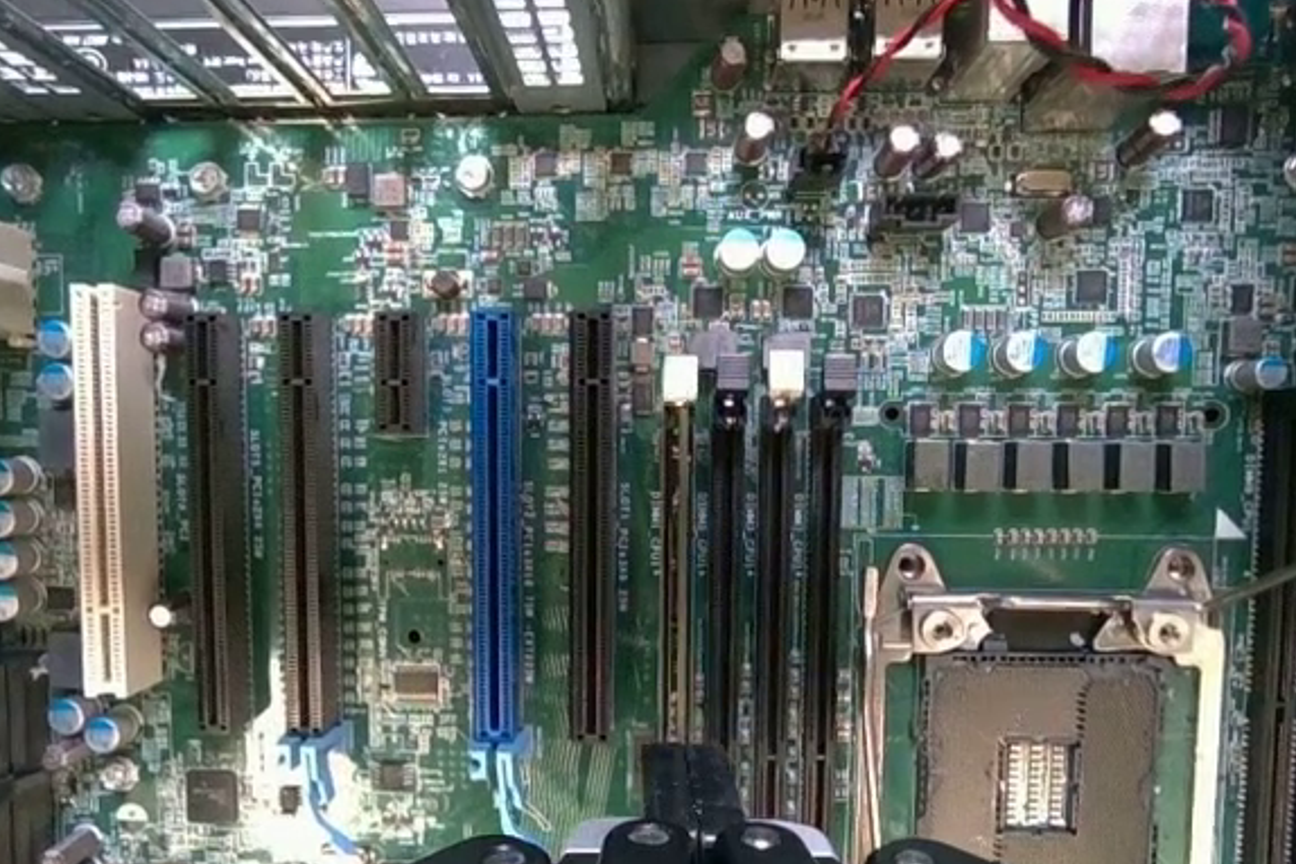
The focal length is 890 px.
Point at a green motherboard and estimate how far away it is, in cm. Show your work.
Pixel: (436, 265)
Edges: (159, 516), (1257, 471)
Apparent span = √((1257 - 159)² + (516 - 471)²) = 1099 px
True span ≈ 23.6 cm
Depth = focal length · true span / apparent span = 890 · 23.6 / 1099 = 19.1 cm
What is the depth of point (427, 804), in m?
0.197
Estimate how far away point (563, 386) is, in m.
0.189
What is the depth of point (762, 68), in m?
0.182
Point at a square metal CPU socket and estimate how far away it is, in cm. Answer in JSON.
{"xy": [1044, 747], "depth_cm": 18.9}
